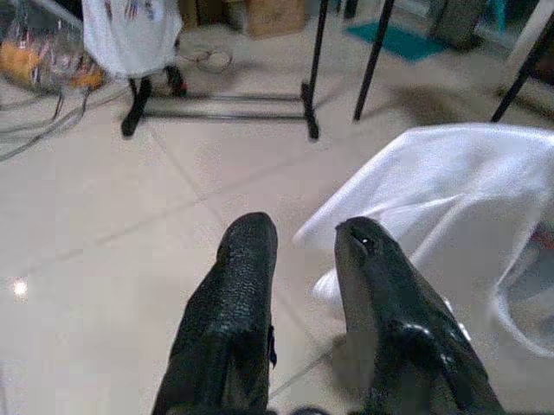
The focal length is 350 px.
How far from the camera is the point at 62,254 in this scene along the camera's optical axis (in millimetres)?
884

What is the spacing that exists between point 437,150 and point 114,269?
0.800m

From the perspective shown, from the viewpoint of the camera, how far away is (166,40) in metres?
1.144

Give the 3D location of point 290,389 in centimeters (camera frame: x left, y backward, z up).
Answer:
(-2.6, -71.2, -36.9)

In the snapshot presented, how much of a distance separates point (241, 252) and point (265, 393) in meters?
0.029

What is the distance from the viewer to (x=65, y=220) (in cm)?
94.8

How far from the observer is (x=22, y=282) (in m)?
0.833

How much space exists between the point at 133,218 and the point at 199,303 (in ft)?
3.222

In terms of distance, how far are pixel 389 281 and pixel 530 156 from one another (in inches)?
10.44

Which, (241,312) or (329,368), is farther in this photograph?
(329,368)

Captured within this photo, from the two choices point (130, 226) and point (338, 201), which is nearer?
point (338, 201)

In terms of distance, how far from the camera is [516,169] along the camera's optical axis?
10.65 inches

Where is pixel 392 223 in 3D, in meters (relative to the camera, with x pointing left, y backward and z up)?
(-0.120, -0.365, -0.016)

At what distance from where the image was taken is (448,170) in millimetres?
318

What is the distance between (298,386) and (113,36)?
1.026 m

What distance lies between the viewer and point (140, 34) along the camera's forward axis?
1.053 meters

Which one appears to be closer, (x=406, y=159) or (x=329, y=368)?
(x=406, y=159)

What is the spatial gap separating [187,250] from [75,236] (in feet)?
0.978

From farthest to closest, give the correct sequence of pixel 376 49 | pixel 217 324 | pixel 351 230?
pixel 376 49
pixel 351 230
pixel 217 324

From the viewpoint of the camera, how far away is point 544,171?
25.9 centimetres

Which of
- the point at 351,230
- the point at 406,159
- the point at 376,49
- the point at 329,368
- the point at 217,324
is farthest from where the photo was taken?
the point at 376,49

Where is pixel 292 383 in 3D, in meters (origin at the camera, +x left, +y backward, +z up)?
(-0.030, -0.720, -0.361)

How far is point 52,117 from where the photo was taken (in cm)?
124.3
